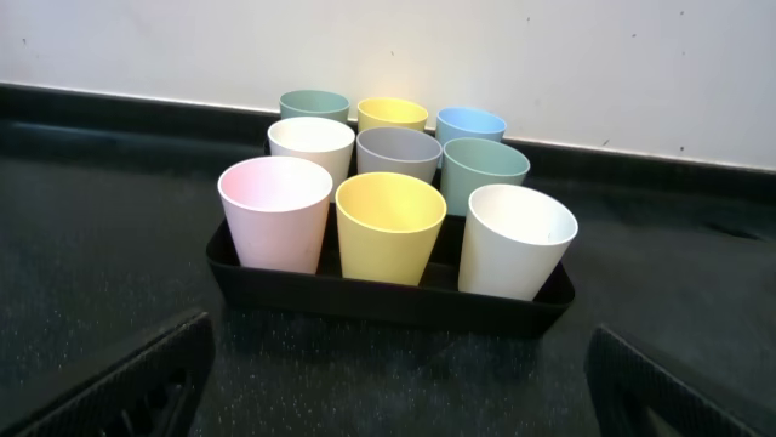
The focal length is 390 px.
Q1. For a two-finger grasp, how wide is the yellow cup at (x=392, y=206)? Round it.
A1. approximately 7 cm

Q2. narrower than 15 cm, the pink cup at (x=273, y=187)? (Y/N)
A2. Y

